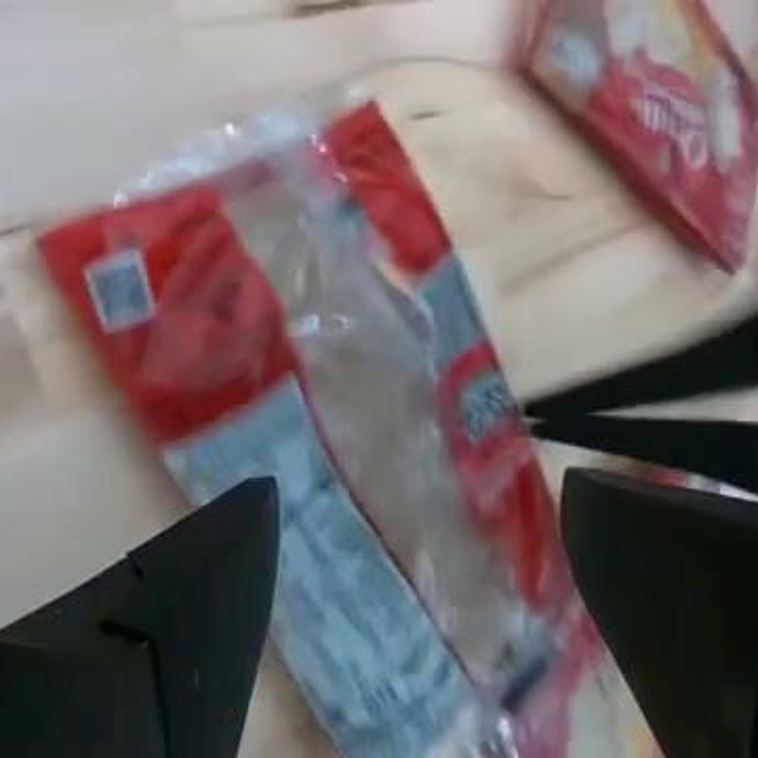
the red popcorn bag @ 632,64 vert. offset from the tool axis, wrist cam: up: 3 inches
the red popcorn bag @ 632,64 lateral displacement from the gripper axis: right: 4 inches
end effector to the red popcorn bag @ 632,64 axial: 8 inches
